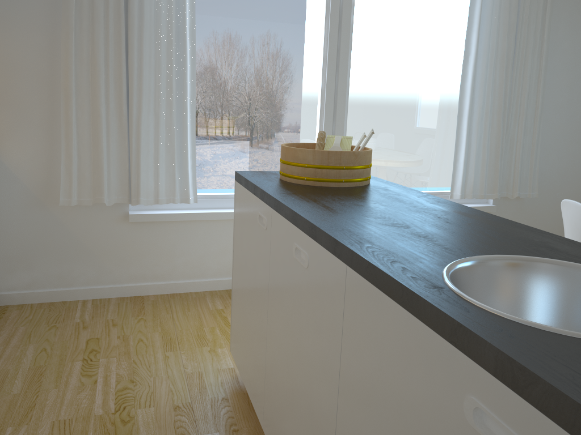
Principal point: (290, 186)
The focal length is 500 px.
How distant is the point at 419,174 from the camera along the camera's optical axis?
12.5ft

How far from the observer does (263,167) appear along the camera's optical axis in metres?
3.42

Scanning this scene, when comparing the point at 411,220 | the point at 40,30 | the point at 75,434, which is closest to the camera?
the point at 411,220

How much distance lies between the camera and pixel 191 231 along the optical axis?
3.25m

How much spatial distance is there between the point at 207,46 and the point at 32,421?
2.23 metres

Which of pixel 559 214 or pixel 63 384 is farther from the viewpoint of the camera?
pixel 559 214

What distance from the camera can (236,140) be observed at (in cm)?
333

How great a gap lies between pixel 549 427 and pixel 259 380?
1.40 meters

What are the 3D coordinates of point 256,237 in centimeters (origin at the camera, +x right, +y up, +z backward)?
(-13, -19, -187)

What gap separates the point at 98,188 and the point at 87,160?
0.17 metres

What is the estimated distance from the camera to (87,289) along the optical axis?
10.2 ft

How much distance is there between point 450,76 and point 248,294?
2.55 m

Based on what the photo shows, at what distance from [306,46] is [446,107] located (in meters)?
1.21

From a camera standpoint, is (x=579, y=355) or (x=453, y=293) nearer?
(x=579, y=355)

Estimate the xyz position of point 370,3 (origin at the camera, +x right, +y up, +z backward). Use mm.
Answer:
(550, 1263, -3463)

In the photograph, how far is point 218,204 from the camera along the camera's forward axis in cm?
333

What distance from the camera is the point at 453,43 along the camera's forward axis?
12.2 ft

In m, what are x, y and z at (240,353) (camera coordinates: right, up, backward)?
(-0.21, -0.71, -2.13)

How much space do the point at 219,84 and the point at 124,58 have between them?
620 mm

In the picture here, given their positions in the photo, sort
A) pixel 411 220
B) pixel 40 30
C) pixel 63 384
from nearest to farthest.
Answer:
pixel 411 220 < pixel 63 384 < pixel 40 30

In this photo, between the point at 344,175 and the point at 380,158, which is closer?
the point at 344,175

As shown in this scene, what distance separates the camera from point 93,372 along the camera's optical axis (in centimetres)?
229

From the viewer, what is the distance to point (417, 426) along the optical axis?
84 cm
